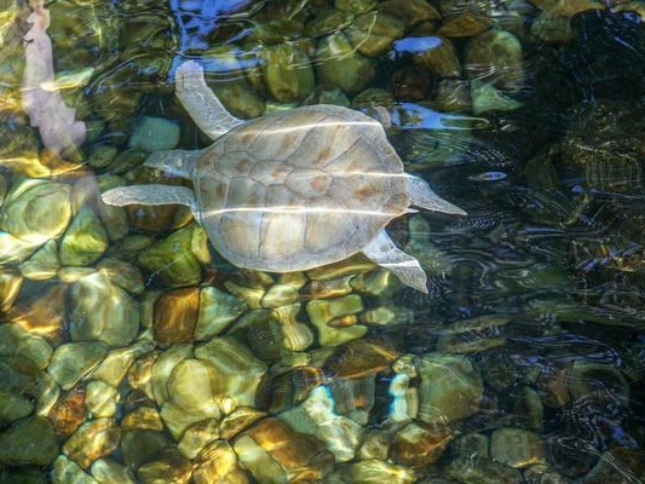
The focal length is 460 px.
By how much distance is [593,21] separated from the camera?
3432 millimetres

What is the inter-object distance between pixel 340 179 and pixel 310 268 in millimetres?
613

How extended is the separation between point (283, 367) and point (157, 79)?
8.15 ft

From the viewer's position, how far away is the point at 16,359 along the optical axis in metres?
3.16

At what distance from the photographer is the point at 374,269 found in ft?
10.7

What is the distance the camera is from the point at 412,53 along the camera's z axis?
3599mm

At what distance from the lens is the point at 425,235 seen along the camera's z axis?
3220 millimetres

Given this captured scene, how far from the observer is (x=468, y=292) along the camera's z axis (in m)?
2.99

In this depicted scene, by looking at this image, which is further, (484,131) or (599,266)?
(484,131)

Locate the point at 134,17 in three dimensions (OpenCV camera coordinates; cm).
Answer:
(-153, -184, 379)

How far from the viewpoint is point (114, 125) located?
3.68 m

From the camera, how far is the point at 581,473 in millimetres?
2439

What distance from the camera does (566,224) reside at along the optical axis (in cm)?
289

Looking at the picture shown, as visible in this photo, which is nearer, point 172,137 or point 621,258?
point 621,258

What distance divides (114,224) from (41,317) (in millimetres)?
809

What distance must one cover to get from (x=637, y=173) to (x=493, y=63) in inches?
52.5

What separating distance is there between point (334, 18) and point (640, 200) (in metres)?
2.65

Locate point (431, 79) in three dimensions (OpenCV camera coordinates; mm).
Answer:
(852, -1271, 3532)

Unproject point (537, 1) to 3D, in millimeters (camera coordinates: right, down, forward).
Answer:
(1712, -1908, 3563)

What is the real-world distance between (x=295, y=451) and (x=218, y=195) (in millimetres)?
1726

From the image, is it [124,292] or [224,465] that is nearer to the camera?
[224,465]
